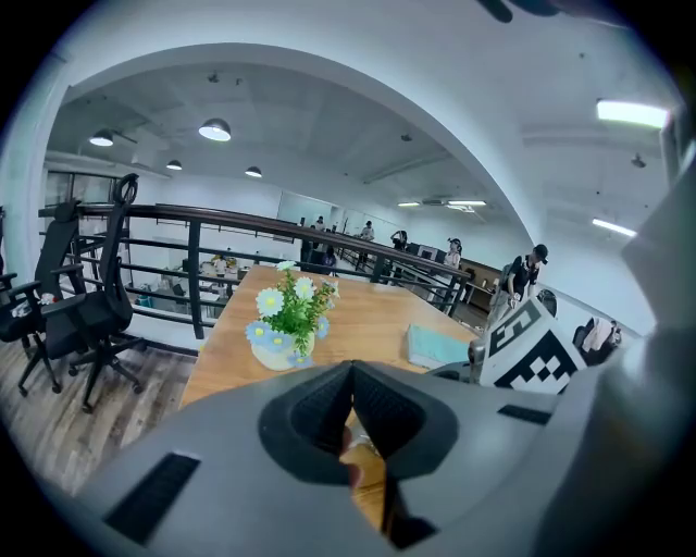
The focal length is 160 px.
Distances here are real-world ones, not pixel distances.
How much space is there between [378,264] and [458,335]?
0.736m

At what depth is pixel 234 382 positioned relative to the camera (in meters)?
0.208

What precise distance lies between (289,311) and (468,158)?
1.956 metres

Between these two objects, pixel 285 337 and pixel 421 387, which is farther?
pixel 285 337

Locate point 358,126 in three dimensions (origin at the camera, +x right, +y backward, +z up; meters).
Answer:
(0.196, -2.584, 3.067)

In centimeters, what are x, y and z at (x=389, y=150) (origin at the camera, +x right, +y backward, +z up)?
(94.8, -314.4, 296.2)

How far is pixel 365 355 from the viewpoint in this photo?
0.371 metres

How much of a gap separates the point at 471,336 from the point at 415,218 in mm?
5340

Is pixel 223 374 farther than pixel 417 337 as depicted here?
No

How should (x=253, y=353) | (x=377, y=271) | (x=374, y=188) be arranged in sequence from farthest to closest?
(x=374, y=188), (x=377, y=271), (x=253, y=353)

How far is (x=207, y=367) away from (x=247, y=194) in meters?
5.820

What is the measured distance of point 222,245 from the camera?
393.4cm

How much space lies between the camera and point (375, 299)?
760mm

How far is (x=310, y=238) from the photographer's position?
37.68 inches

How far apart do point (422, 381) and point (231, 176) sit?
20.178ft

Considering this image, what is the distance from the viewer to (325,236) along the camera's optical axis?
3.224ft

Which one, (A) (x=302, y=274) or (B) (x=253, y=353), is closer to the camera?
(B) (x=253, y=353)

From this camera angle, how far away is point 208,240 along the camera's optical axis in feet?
12.166

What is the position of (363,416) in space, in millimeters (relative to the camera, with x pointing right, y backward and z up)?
(9, -85, -85)

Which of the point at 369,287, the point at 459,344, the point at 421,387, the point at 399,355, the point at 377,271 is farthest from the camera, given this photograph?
the point at 377,271

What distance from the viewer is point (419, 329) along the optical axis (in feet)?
1.632

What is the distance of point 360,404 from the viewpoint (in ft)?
0.294

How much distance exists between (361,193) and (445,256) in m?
3.923
